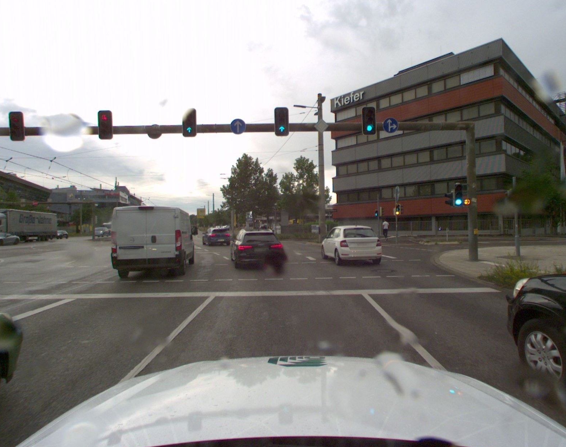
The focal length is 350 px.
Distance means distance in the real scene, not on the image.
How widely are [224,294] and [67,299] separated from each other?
340 cm

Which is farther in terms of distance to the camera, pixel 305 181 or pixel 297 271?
pixel 305 181

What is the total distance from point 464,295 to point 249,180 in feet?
124

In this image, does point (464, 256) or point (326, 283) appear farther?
point (464, 256)

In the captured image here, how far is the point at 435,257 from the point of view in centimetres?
1458

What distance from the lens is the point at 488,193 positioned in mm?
36467

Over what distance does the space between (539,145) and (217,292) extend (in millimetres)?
52496

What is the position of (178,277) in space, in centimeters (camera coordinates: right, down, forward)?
(-319, 163, 1075)

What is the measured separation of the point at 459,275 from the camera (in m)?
9.66

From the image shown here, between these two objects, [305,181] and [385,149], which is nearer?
[305,181]

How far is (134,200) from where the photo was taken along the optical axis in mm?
10349

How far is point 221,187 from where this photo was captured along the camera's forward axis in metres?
46.0

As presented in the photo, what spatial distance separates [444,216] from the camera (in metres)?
41.0

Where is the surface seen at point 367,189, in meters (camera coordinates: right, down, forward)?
(11.64, -4.64, 47.84)

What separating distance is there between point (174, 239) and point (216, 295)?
331 centimetres

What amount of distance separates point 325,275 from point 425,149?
3683 cm

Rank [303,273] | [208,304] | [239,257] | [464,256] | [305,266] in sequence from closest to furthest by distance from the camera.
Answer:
[208,304], [303,273], [239,257], [305,266], [464,256]

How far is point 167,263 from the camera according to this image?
410 inches

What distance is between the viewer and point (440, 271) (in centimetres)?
1061

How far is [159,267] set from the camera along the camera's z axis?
10264mm

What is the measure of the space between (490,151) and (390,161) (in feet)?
39.4

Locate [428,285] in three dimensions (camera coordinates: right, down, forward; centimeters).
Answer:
(352, 147, 841)

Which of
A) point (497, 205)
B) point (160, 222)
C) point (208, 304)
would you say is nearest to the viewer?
point (208, 304)
